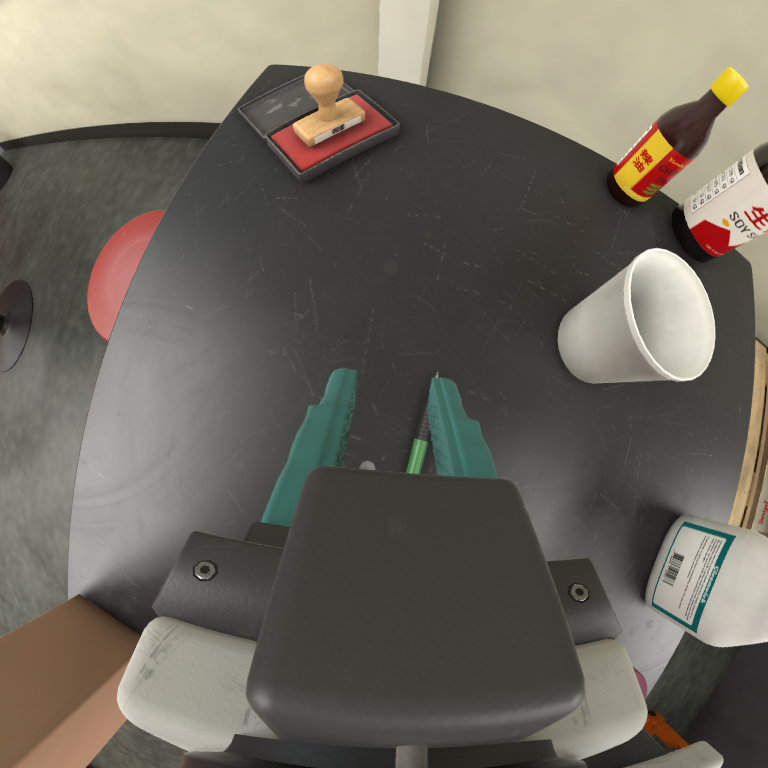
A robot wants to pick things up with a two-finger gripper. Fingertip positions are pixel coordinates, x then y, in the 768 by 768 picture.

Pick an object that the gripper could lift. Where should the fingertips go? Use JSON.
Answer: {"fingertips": [[295, 112], [355, 80]]}

